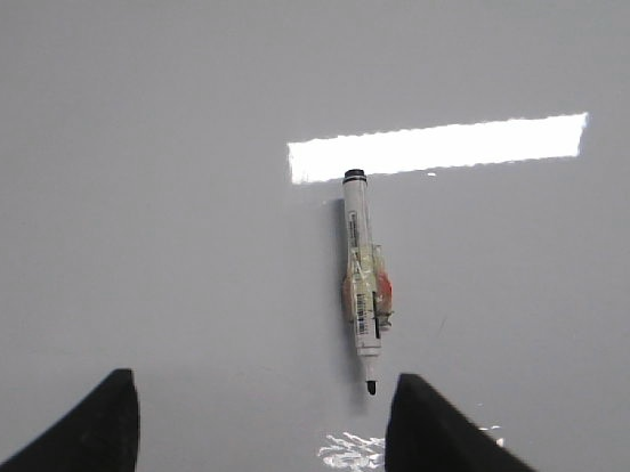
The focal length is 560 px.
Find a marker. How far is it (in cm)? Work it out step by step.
Pixel: (368, 287)
Opposite edges: (366, 181), (366, 385)
Size in the image = 385 - 181 = 204 px
Physical size ≈ 12.5 cm
Distance = focal length × physical size / size in the image = 560 × 12.5 / 204 = 34.3 cm
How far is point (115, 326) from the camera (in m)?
0.352
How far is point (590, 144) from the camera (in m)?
0.377
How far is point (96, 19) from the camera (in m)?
0.411
